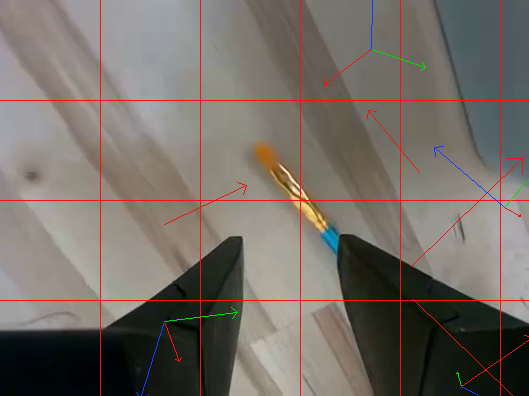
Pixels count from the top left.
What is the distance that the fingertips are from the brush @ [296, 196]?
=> 4.1 centimeters.
